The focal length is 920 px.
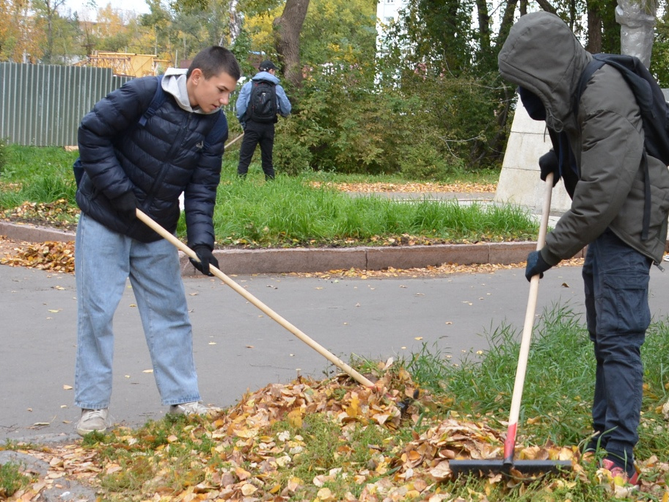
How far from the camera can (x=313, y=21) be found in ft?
206

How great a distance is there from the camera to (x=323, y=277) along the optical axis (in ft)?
28.2

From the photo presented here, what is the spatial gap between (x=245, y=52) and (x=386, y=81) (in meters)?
4.56

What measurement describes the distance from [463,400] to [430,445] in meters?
0.89

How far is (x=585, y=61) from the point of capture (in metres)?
3.37

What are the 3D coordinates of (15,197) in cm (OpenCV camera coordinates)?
(-389, -65, 1110)

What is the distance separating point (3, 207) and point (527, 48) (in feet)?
29.4

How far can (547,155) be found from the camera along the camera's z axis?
394 cm

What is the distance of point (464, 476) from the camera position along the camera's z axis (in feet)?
11.0

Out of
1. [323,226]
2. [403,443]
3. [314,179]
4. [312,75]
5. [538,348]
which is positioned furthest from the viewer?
[312,75]

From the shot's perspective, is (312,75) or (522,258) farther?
(312,75)

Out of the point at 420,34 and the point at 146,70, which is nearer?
the point at 420,34

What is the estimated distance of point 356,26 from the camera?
6618cm

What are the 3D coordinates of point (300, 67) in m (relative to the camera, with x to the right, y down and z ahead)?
(-0.82, -4.37, 21.92)

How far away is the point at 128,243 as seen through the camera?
4.21 metres

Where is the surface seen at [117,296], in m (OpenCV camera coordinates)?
(-1.00, 0.21, 4.19)

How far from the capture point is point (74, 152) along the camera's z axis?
2046 cm

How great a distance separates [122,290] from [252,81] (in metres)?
10.4

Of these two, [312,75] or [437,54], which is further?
[437,54]

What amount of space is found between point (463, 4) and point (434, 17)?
1040 mm

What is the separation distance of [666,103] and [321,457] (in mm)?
1908

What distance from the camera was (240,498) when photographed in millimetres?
3387

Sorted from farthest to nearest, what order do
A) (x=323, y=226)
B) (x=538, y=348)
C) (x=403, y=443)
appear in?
(x=323, y=226), (x=538, y=348), (x=403, y=443)
